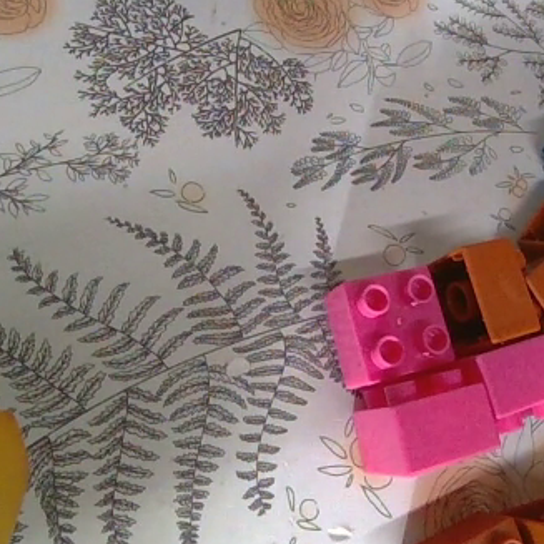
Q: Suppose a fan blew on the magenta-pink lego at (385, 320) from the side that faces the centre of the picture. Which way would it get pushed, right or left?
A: Right
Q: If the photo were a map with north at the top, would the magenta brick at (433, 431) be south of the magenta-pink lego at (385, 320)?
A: Yes
